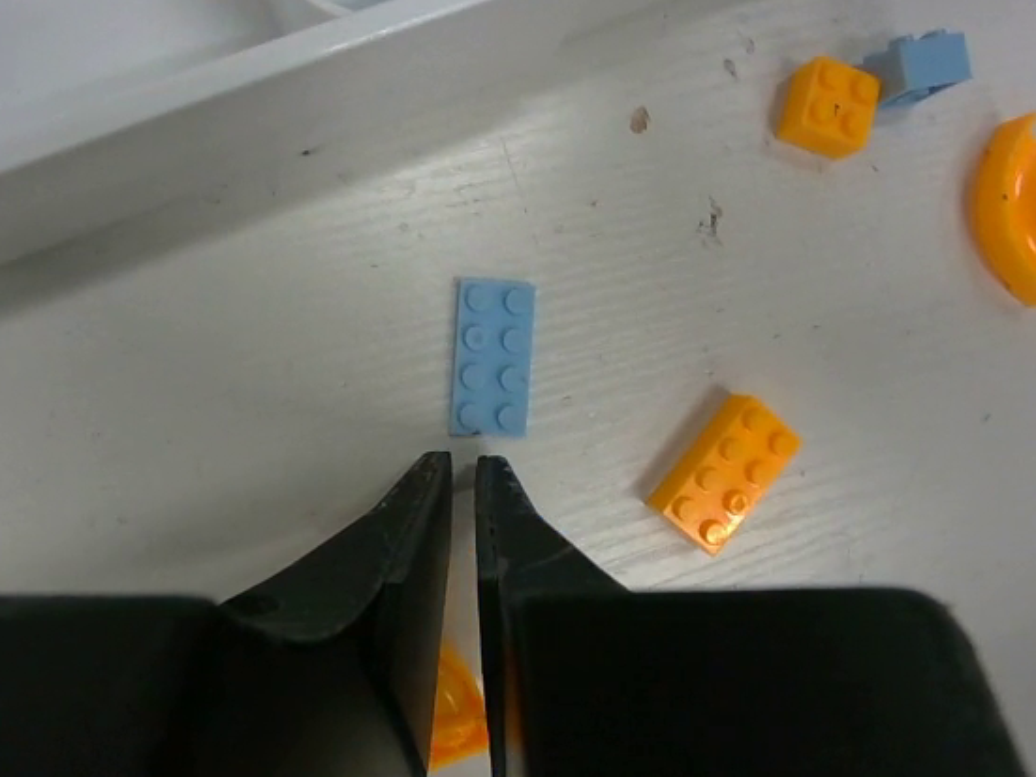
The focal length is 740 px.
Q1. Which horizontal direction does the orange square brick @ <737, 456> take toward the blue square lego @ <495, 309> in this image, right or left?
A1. left

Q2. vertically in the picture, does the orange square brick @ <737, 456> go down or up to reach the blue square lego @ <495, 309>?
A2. up

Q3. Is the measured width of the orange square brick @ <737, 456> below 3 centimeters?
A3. Yes.

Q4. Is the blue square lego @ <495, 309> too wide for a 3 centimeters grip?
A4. No.

